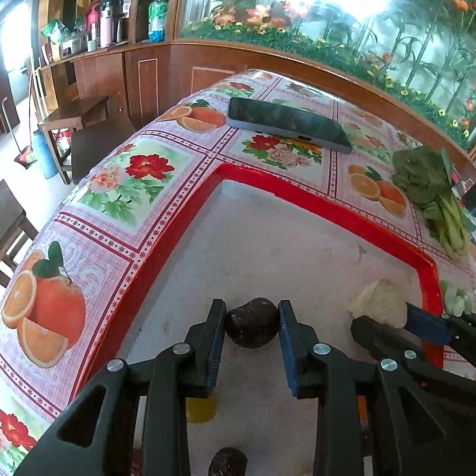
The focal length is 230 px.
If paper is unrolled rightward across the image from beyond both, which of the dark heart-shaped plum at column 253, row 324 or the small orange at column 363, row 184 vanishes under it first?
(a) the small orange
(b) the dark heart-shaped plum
b
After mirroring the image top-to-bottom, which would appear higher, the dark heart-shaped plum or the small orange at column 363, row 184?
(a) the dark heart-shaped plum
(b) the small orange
a
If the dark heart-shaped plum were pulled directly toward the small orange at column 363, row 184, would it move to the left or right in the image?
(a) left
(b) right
b
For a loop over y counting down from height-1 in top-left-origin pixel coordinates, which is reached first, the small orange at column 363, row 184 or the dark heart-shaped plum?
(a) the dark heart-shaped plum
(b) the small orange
a
